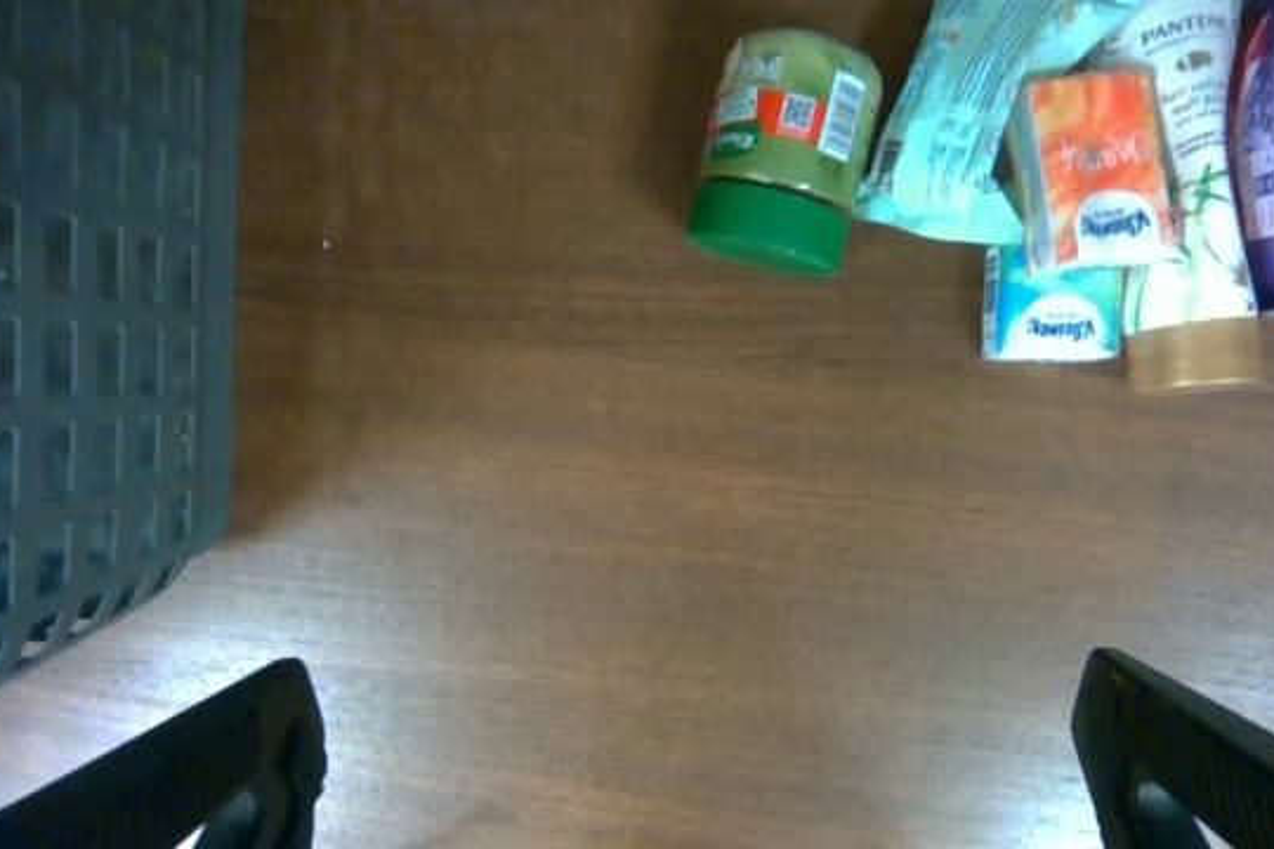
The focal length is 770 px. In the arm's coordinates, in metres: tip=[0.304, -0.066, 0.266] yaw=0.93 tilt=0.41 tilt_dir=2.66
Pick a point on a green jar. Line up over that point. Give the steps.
Green jar: pixel (786, 142)
Spot straight below the gripper: (741, 469)
Offset right in the image: about 0.017 m
Offset up in the image: about 0.135 m
Image right, in the arm's axes = (cos(yaw), sin(yaw)) = (cos(0.93), sin(0.93)) = (0.598, 0.802)
Image up, in the arm's axes = (-sin(yaw), cos(yaw)) = (-0.802, 0.598)
Move = offset right * image right + offset up * image up = 0.017 * (0.598, 0.802) + 0.135 * (-0.802, 0.598) = (-0.098, 0.094) m
Goal = tip + move = (0.304, -0.066) + (-0.098, 0.094) = (0.206, 0.028) m
Distance to move = sqrt((-0.098)^2 + 0.094^2) = 0.136 m
Lined up already (within 0.02 m)? 0.136 >= 0.02, so no
